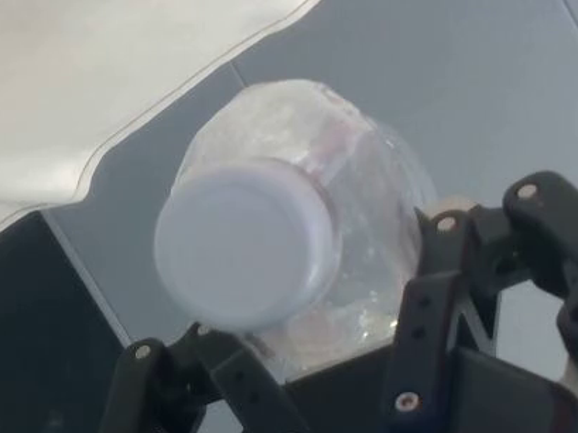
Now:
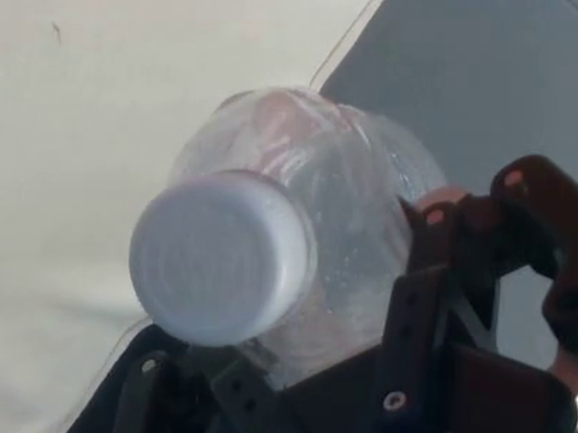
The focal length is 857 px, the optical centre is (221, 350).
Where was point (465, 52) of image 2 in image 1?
out of view
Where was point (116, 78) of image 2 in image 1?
out of view
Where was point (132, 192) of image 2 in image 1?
[107, 86]
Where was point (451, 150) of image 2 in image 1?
[347, 23]
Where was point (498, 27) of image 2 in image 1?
out of view
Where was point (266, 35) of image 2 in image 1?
out of view
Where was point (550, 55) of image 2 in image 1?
out of view
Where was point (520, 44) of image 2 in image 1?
out of view
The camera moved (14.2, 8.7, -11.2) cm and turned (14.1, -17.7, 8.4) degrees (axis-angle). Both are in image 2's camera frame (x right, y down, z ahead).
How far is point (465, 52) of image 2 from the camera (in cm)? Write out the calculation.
Same point in image 1: out of view, so can't triangulate
Estimated depth ≈ 116.5 cm
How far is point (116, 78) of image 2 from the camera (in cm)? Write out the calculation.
Same point in image 1: out of view, so can't triangulate
Estimated depth ≈ 50.2 cm
